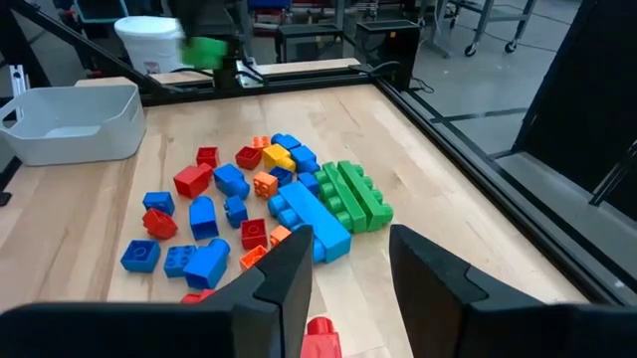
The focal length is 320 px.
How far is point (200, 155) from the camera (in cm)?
53.9
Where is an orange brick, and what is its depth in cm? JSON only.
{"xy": [266, 183], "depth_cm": 47.3}
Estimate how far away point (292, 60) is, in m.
2.41
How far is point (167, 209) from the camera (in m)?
0.45
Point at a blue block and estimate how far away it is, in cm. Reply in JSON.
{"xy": [140, 258], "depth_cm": 38.0}
